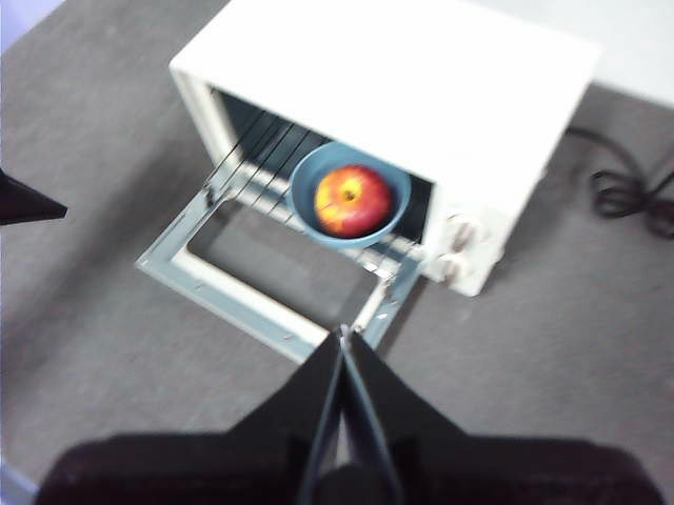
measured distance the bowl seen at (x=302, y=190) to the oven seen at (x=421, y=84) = 15.3 centimetres
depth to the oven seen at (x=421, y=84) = 42.8 centimetres
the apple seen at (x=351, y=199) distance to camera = 45.2 centimetres
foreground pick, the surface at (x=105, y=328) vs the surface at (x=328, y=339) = the surface at (x=328, y=339)
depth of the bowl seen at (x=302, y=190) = 48.3 centimetres
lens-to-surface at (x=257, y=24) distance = 47.4 centimetres
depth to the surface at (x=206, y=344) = 54.1 centimetres
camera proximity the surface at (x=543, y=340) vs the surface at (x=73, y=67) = the surface at (x=543, y=340)
